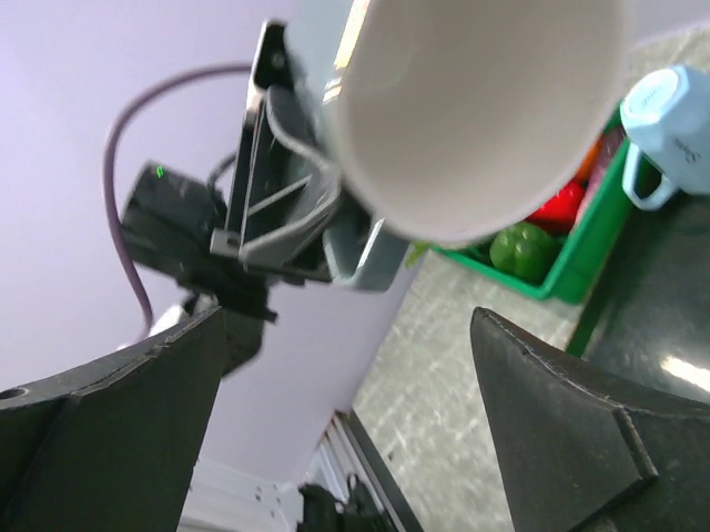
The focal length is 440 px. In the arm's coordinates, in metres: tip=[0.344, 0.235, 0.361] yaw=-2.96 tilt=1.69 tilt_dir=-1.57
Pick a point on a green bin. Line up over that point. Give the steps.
Green bin: pixel (575, 270)
Where the gripper would land: right of the image
Gap right in the image ≈ -0.031 m
Gap up in the image ≈ 0.261 m
Image right, in the arm's axes = (cos(yaw), sin(yaw)) = (cos(-2.96), sin(-2.96)) = (-0.984, -0.181)
Image up, in the arm's axes = (-sin(yaw), cos(yaw)) = (0.181, -0.984)
Move = gap right · image right + gap up · image up = -0.031 · (-0.984, -0.181) + 0.261 · (0.181, -0.984) = (0.078, -0.251) m
New position = tip + move = (0.344, 0.235) + (0.078, -0.251) = (0.422, -0.016) m
Distance to move = √(0.078² + (-0.251)²) = 0.263 m
Lined up to begin with (within 0.02 m)? 0.263 ≥ 0.02, so no
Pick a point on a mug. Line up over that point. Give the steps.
Mug: pixel (667, 105)
Where the gripper would land: right of the image
Gap right in the image ≈ 0.131 m, ignoring height (the point only appears left of the landing spot because of the viewpoint)
Gap up in the image ≈ 0.266 m
Image right, in the arm's axes = (cos(yaw), sin(yaw)) = (cos(-2.96), sin(-2.96)) = (-0.984, -0.181)
Image up, in the arm's axes = (-sin(yaw), cos(yaw)) = (0.181, -0.984)
Move = gap right · image right + gap up · image up = 0.131 · (-0.984, -0.181) + 0.266 · (0.181, -0.984) = (-0.081, -0.285) m
New position = tip + move = (0.344, 0.235) + (-0.081, -0.285) = (0.263, -0.050) m
Distance to move = √((-0.081)² + (-0.285)²) = 0.296 m
Lined up to begin with (within 0.02 m)? 0.296 ≥ 0.02, so no
